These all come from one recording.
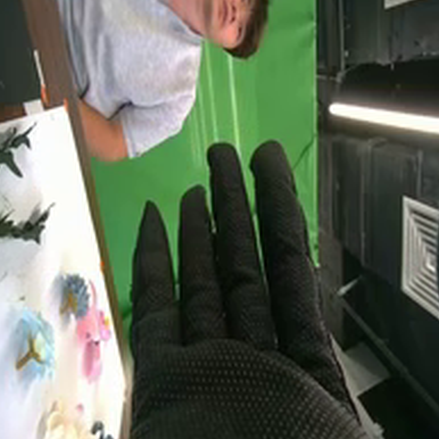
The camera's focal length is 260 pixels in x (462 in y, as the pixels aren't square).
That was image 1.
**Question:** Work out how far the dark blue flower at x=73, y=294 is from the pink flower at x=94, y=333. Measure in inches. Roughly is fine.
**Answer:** 2

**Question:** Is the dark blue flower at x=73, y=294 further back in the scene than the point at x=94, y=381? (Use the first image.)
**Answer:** no

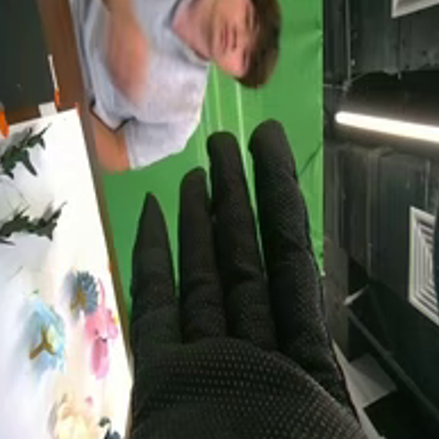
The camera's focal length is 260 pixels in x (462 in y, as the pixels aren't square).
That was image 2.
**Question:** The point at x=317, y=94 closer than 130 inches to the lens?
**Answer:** yes

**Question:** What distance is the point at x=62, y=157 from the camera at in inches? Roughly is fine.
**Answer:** 12

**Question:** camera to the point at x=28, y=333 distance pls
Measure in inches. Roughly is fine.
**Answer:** 8

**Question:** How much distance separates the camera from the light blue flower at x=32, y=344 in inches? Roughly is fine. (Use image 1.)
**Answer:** 8

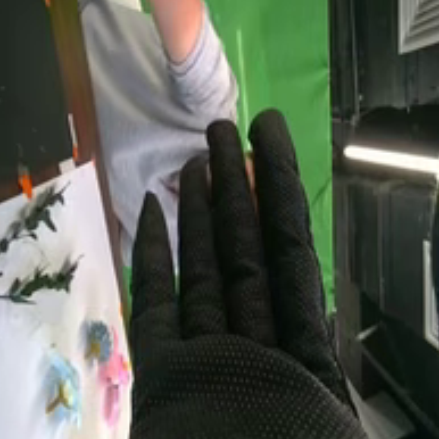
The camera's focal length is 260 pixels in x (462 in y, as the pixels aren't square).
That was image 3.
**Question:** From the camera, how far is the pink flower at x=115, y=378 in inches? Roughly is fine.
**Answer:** 13

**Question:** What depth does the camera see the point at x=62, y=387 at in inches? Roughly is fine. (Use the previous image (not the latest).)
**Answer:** 10

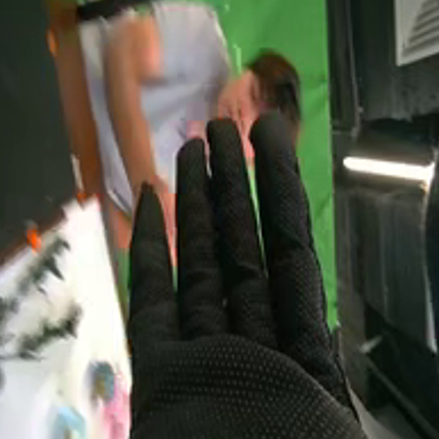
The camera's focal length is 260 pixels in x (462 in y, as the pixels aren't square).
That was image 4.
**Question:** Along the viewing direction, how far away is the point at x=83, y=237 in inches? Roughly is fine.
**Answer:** 13

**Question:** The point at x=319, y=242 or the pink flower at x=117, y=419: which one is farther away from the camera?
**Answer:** point at x=319, y=242

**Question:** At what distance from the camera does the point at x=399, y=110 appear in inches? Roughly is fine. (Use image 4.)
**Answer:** 80

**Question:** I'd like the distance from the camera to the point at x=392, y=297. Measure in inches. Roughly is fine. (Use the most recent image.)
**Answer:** 84

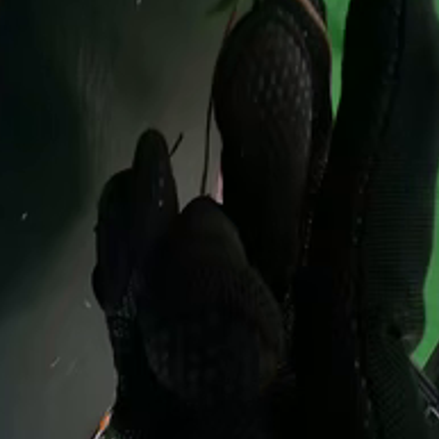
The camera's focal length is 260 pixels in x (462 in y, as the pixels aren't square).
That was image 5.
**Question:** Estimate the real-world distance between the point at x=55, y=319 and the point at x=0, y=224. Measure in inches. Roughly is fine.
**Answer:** 2

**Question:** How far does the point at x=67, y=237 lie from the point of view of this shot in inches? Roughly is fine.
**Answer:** 5

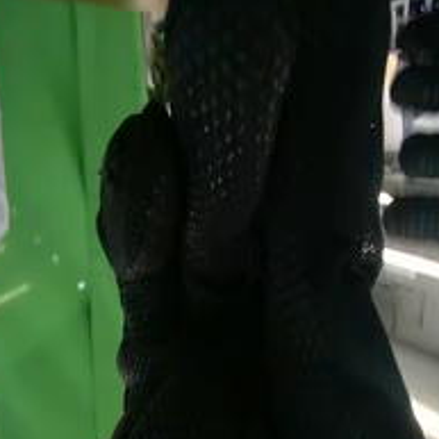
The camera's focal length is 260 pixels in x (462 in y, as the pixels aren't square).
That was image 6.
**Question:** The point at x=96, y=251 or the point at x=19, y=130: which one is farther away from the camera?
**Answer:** point at x=96, y=251

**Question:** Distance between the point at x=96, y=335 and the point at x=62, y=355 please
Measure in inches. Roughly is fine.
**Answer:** 5

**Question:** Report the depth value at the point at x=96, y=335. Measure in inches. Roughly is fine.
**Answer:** 40

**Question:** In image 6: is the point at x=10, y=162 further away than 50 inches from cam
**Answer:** no

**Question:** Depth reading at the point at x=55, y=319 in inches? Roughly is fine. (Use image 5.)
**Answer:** 5

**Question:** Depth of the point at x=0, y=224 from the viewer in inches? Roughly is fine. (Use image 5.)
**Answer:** 4

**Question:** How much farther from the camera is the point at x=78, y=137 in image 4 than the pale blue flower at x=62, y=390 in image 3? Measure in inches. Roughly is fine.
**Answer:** 5

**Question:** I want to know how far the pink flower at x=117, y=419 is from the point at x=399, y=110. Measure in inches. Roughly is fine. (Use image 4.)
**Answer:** 94

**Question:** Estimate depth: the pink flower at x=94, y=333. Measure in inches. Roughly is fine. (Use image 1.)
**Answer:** 13

